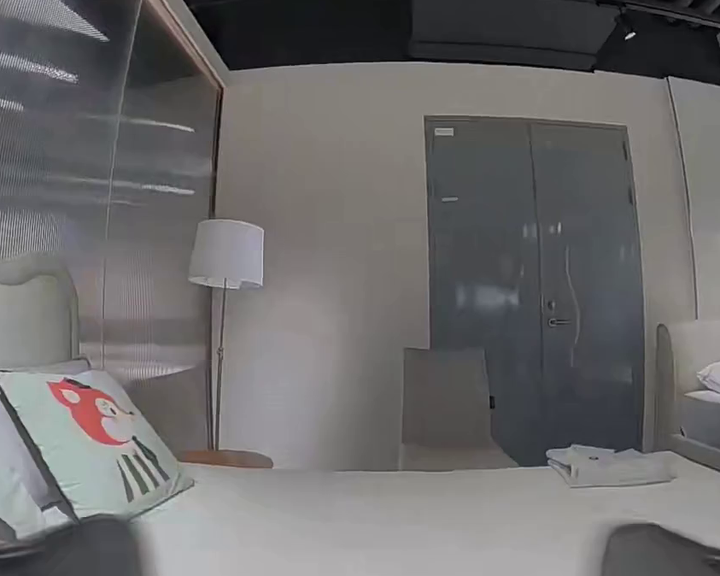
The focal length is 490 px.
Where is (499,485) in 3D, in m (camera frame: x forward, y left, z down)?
(1.164, -0.362, 0.515)

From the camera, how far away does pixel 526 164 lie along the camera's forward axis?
9.913 feet

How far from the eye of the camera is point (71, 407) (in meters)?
0.931

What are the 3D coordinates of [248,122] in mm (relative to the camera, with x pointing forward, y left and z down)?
(3178, 766, -1140)

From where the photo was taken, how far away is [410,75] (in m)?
3.126

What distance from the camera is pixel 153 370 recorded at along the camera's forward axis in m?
2.200

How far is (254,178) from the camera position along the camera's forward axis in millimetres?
3127

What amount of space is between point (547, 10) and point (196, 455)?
306.9cm

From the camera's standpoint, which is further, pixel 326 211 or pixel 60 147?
pixel 326 211

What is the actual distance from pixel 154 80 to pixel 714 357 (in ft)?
12.031

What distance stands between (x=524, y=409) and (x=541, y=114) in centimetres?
197.4

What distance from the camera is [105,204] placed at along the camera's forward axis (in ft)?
5.952

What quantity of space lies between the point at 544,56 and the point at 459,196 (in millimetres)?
1204

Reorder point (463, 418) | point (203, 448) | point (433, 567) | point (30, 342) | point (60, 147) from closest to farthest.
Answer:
point (433, 567) < point (30, 342) < point (60, 147) < point (463, 418) < point (203, 448)

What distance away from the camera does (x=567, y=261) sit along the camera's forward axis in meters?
2.948

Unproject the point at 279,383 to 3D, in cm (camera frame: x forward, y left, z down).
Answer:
(296.0, 50.2, 59.1)

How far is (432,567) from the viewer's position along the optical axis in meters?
0.737

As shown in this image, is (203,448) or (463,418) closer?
(463,418)

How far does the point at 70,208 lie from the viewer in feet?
5.120

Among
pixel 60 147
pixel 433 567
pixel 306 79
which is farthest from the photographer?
pixel 306 79

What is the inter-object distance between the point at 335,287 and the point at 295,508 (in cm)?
203.7

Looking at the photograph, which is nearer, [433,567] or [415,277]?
[433,567]

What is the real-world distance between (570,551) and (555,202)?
2.636m
